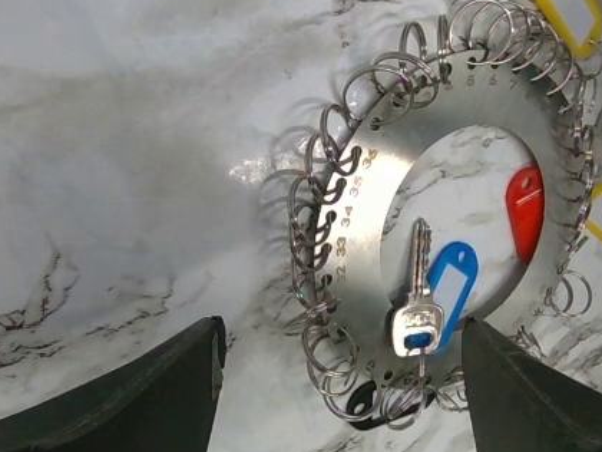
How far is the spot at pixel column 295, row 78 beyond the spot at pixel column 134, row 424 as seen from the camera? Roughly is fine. 8 cm.
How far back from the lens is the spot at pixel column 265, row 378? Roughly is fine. 20 cm.
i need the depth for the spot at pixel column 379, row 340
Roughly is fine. 22 cm.
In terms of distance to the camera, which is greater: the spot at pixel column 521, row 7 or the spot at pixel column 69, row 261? The spot at pixel column 521, row 7.
